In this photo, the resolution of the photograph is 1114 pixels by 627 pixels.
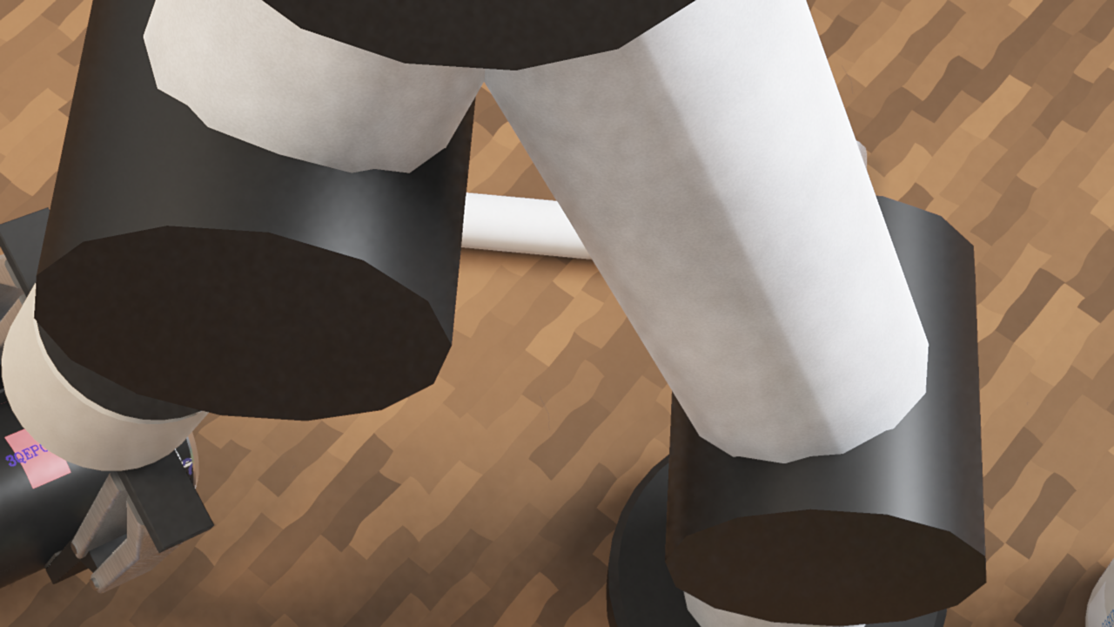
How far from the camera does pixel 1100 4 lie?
1033mm

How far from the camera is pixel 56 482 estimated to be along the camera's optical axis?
794 millimetres

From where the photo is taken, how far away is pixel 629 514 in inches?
34.07

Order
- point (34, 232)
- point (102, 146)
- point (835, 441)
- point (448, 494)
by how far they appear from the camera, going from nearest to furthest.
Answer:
point (102, 146), point (835, 441), point (34, 232), point (448, 494)

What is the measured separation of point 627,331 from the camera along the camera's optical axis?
3.099 feet

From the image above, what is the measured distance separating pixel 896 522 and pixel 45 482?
331mm

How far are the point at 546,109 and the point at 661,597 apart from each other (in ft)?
1.287

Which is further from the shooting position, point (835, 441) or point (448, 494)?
point (448, 494)

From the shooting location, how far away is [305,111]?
481 mm

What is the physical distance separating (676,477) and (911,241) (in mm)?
111

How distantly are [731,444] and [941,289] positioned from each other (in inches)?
3.76

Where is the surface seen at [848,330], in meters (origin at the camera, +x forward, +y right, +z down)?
(0.604, 0.084, 0.005)

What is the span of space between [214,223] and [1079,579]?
524mm

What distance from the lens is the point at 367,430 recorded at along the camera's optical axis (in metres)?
0.920

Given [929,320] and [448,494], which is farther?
[448,494]

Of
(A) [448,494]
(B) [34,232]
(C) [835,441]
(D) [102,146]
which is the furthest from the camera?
(A) [448,494]

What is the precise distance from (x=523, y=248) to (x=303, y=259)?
0.455 m

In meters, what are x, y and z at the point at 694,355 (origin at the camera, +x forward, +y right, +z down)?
(0.602, 0.040, 0.012)

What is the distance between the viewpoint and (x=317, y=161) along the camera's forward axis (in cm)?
49.8

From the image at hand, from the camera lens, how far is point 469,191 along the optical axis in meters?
0.978

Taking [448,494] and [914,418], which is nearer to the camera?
[914,418]

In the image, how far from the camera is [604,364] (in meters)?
0.937

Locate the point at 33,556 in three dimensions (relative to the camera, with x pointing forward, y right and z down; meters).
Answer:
(0.797, -0.200, 0.093)
